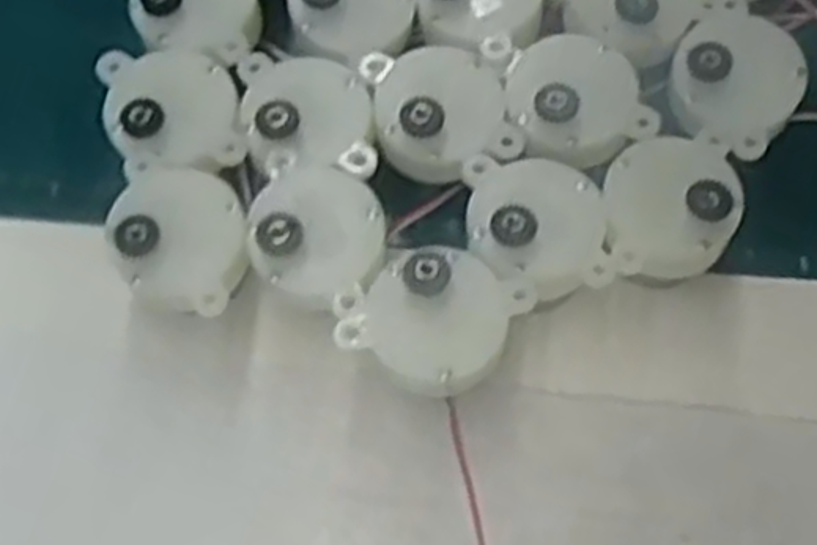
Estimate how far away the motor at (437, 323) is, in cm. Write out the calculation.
Endpoints: (483, 262), (388, 379)
Actual size ≈ 3.5 cm
Size in the image = sqrt((483 - 388)^2 + (379 - 262)^2) = 151 px
Focal length ≈ 1170 px
Depth = focal length * actual size / size in the image = 1170 * 3.5 / 151 = 27.1 cm
